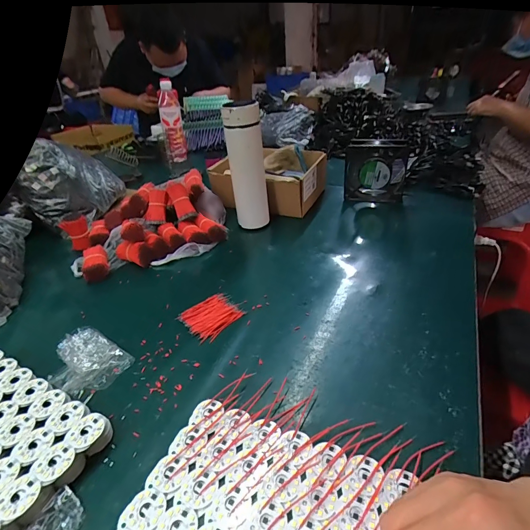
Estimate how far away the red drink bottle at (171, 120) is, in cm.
103.7
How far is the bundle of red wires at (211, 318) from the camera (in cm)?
46.7
